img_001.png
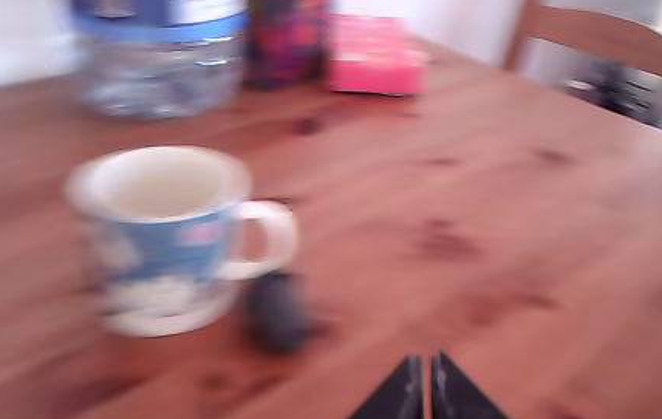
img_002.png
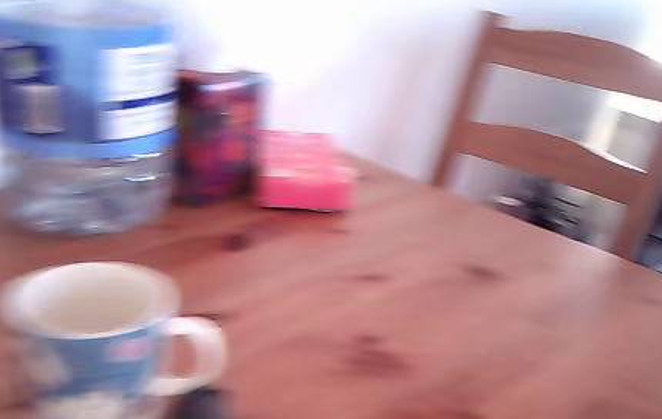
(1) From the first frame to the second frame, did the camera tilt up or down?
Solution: up
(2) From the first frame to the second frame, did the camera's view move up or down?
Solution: up
